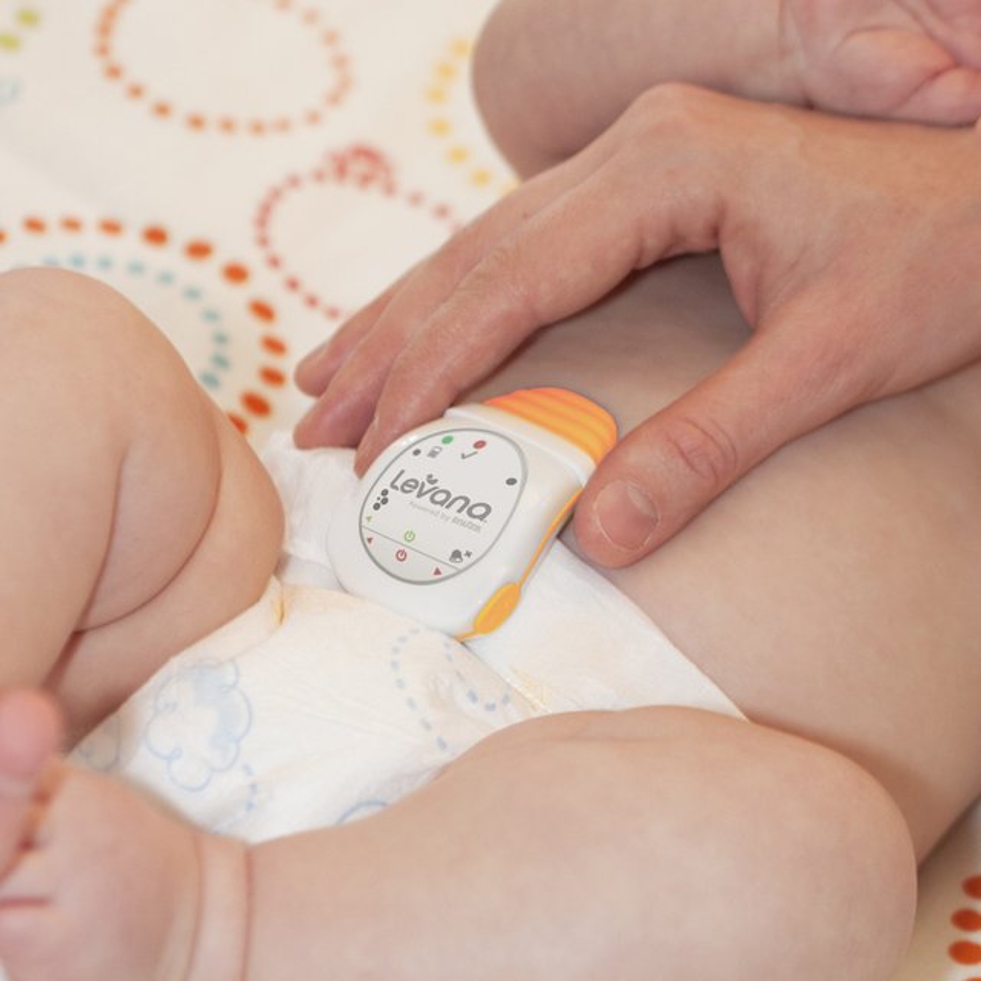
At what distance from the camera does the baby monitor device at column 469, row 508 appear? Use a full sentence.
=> The estimated depth of the baby monitor device at column 469, row 508 from the camera is 49.9 cm.
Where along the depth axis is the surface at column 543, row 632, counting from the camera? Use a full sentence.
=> The surface at column 543, row 632 has a depth from the camera of 49.3 cm.
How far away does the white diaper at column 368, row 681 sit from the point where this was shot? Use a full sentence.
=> The camera's distance to the white diaper at column 368, row 681 comes out to 47.1 cm.
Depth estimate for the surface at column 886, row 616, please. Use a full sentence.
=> The surface at column 886, row 616 appears at a camera distance of 49.8 cm.
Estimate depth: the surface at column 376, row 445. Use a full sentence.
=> From the lens, the surface at column 376, row 445 is about 53.0 cm away.
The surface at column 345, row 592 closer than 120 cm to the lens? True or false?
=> true
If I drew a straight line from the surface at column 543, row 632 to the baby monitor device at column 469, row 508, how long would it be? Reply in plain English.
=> Straight-line distance, the surface at column 543, row 632 to the baby monitor device at column 469, row 508: 3.1 cm.
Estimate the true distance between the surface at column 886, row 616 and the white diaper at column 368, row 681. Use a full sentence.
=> In the real scene, the surface at column 886, row 616 and the white diaper at column 368, row 681 are separated by 11.3 cm, point to point.
